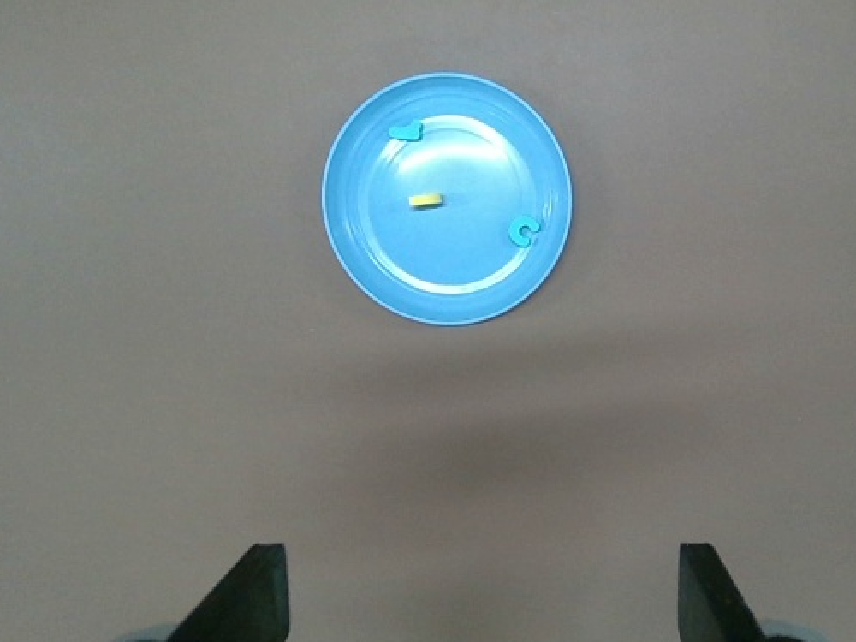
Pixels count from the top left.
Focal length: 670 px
- The gripper needs to line up with the blue plate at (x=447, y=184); what side-to-side move does that take?
(A) right by 5.5 centimeters
(B) left by 5.5 centimeters
- B
- Please estimate how far the blue plate lies ahead of the gripper tips along its pointing axis.
(A) 132.6 centimeters
(B) 71.7 centimeters
(C) 38.8 centimeters
- C
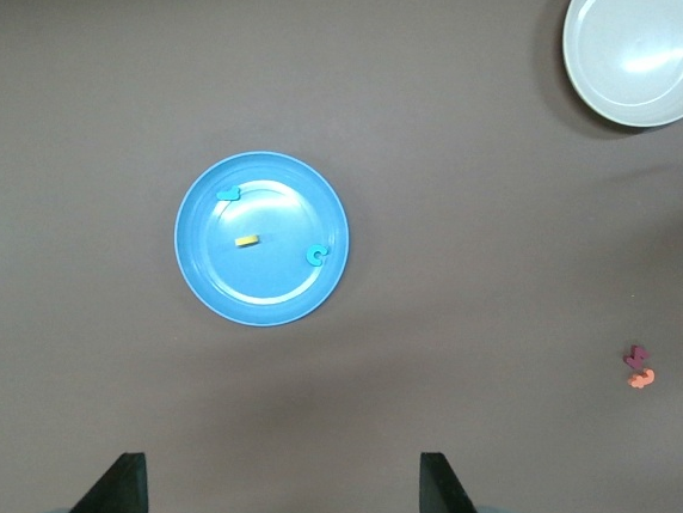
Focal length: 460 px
- The gripper needs to line up with the blue plate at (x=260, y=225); what side-to-side move does that take?
(A) left by 5.2 centimeters
(B) right by 5.2 centimeters
- A
- Please estimate how far the blue plate lies ahead of the gripper tips along its pointing axis.
(A) 38.6 centimeters
(B) 56.6 centimeters
- A
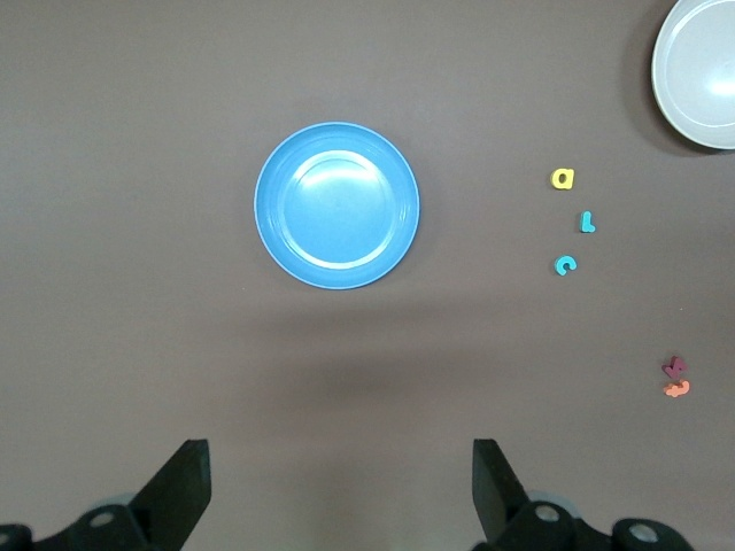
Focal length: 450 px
- The gripper needs to line up with the blue plate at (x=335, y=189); what side-to-side move does that take?
(A) left by 3.3 centimeters
(B) right by 3.3 centimeters
- A
- Please estimate how far the blue plate lies ahead of the gripper tips along its pointing axis.
(A) 184.7 centimeters
(B) 85.3 centimeters
(C) 399.9 centimeters
(D) 39.4 centimeters
- D
